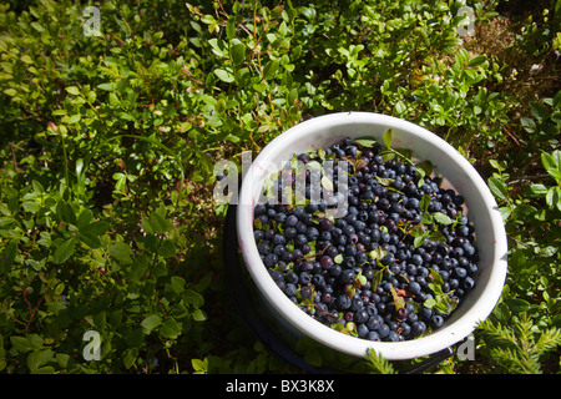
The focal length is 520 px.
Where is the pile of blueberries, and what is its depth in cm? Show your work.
Location: (367, 231)
Edges: (254, 226), (476, 271)
Size in pixels = √((476 - 254)² + (271 - 226)²) = 227 px
Real size ≈ 19.6 cm
Distance = focal length · real size / size in pixels = 520 · 19.6 / 227 = 44.9 cm
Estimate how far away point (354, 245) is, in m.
0.46
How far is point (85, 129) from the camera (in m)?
0.57
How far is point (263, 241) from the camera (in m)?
0.45
